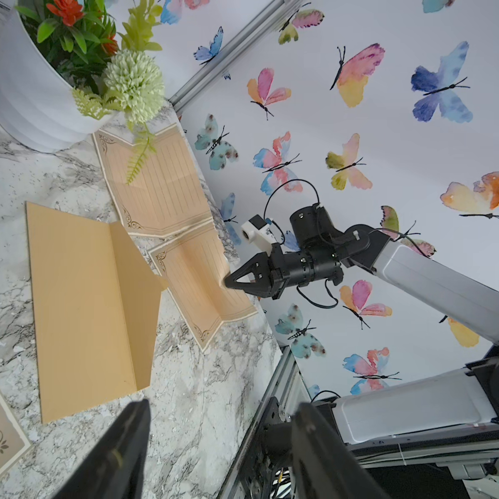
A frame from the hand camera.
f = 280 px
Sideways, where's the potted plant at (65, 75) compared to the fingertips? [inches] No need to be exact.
6in left
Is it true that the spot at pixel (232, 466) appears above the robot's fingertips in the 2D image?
no
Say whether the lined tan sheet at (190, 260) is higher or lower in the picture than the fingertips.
higher
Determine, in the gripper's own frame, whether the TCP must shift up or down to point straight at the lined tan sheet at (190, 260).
down
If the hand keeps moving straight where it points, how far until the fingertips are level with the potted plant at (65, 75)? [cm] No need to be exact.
around 29cm
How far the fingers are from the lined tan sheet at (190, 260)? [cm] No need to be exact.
around 43cm
